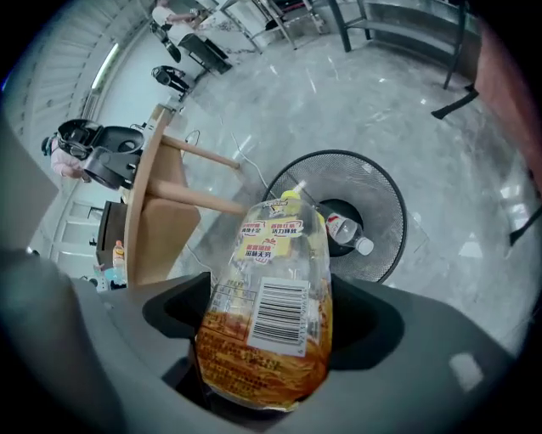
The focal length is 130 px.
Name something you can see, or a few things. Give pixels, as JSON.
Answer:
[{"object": "bin", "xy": [390, 204]}, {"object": "bottle", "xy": [276, 279]}]

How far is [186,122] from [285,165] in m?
2.097

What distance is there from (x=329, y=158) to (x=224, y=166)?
717 millimetres

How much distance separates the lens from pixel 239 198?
2.109 ft

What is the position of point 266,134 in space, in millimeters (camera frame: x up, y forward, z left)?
(439, 612, 23)

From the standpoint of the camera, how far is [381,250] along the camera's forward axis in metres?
0.323

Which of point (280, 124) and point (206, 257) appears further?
point (206, 257)

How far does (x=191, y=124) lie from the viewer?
131.9cm

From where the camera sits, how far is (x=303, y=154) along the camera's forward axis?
49.2cm

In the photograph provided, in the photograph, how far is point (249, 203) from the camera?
1.986 ft

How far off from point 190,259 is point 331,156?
40.58 inches

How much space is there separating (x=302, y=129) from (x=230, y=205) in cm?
47.9

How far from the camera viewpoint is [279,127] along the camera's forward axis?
0.573 meters

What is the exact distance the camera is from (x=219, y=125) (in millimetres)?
890

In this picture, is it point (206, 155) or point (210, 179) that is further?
point (210, 179)

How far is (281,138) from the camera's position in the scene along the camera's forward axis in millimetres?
558

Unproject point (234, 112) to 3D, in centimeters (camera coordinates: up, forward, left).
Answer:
(82.4, 81.9, 28.8)

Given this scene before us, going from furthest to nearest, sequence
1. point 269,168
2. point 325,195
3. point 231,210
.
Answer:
point 269,168 > point 325,195 > point 231,210
